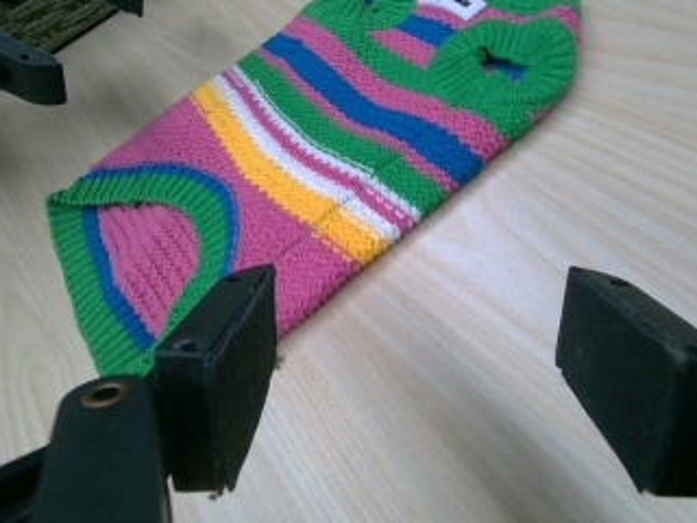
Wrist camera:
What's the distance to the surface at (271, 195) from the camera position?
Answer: 21.0 cm.
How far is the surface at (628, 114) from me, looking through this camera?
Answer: 18.2 cm.
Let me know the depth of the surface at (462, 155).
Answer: 18.5 cm.
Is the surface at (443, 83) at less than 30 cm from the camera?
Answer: Yes.
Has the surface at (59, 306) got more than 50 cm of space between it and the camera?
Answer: No.
